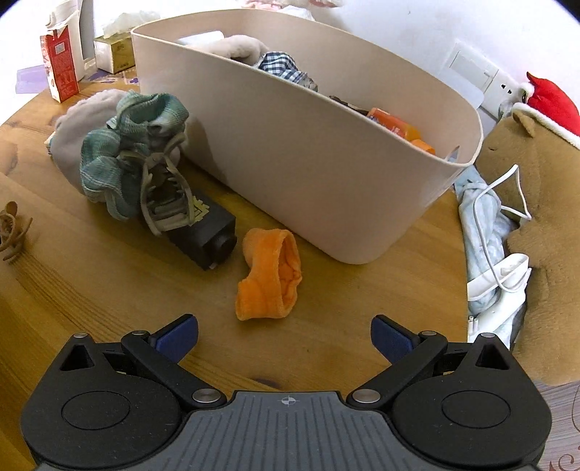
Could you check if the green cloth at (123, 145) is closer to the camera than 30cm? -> Yes
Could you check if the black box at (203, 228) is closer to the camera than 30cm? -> Yes
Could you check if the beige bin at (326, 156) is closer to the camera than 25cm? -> Yes
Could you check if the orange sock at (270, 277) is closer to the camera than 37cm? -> Yes
